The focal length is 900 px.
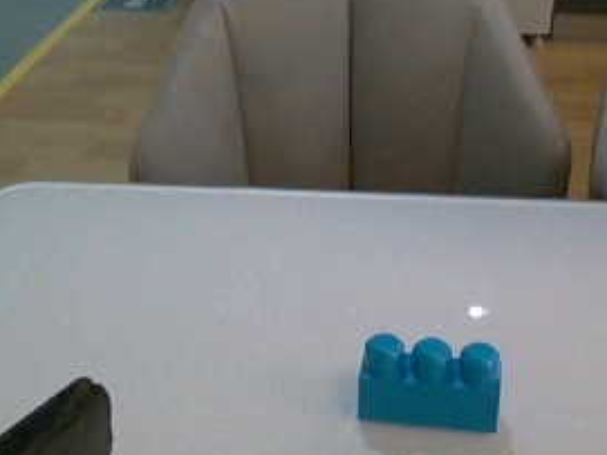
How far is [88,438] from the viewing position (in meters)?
0.095

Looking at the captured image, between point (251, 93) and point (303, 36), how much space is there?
8.6cm

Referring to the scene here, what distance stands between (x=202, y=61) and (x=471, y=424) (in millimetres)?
560

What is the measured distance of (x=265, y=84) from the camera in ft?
3.366

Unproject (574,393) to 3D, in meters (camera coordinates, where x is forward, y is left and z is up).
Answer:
(0.631, -0.196, -0.120)

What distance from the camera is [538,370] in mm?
656

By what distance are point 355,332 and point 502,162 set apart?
36.7 cm

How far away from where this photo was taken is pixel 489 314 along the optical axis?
719 mm

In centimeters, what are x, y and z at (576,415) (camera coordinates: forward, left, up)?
(61.0, -19.1, -13.2)

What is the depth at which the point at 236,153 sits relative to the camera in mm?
1030

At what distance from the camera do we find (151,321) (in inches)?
28.78

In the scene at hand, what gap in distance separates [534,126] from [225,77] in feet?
1.138

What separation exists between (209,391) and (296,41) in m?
0.498

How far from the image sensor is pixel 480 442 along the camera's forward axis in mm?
591

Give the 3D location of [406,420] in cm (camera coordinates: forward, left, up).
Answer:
(60.1, -7.0, -13.0)

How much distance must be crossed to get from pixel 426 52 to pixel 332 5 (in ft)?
0.397

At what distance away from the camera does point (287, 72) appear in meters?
1.026

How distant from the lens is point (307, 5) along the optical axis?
3.342 ft
